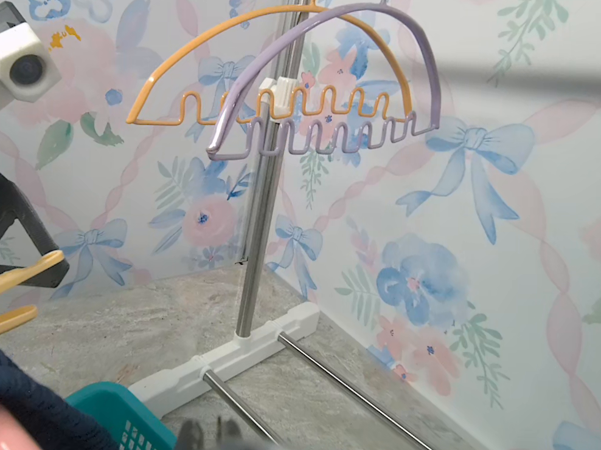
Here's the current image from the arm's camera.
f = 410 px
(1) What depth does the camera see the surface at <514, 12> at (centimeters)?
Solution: That's 59.8 cm.
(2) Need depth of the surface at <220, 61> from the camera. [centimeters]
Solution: 76.6 cm.
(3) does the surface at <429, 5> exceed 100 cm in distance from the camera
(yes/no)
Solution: No
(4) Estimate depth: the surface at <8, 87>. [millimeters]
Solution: Maybe 208 mm.
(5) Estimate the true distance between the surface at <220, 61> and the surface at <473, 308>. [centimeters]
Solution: Around 58.3 cm, point to point.
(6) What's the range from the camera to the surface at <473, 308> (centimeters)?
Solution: 67.1 cm or so.
